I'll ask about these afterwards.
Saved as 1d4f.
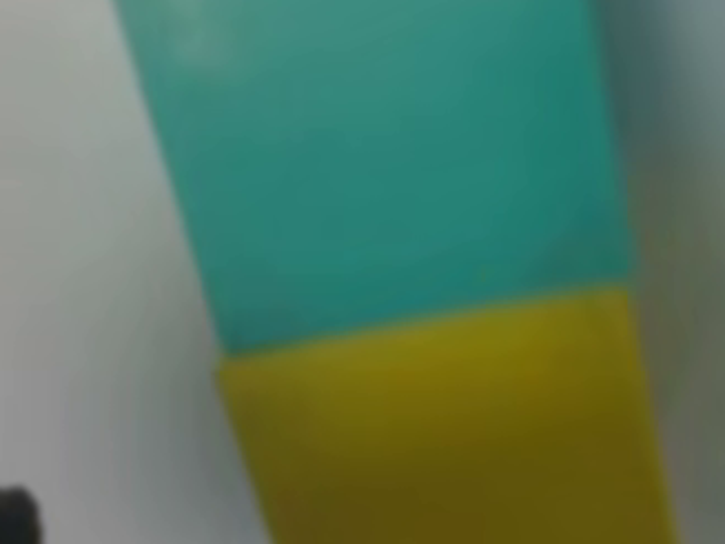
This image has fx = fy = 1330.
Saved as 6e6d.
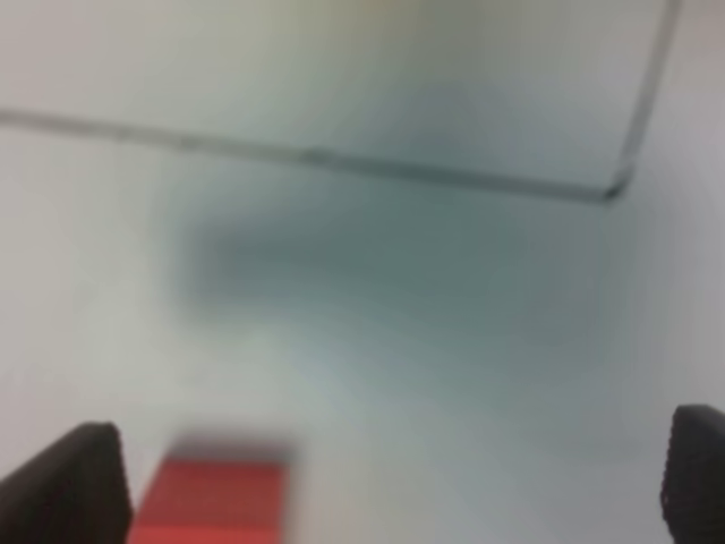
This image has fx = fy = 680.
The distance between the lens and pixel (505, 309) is 0.23 m.
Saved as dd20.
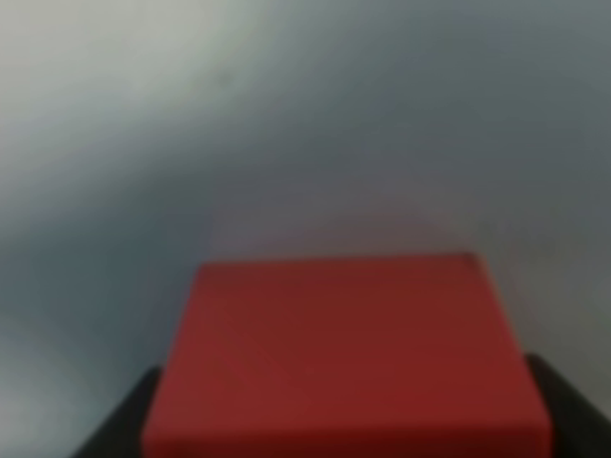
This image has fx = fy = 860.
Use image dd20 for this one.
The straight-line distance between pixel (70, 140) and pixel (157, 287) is 0.03 m.
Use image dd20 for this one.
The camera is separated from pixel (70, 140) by 0.13 m.
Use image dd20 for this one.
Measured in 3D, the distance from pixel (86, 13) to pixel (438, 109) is 0.05 m.
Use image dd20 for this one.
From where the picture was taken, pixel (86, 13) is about 0.12 m away.
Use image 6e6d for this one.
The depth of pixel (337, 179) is 0.22 m.
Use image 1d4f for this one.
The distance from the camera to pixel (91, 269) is 0.18 m.
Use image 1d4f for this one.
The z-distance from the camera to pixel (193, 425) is 0.19 m.
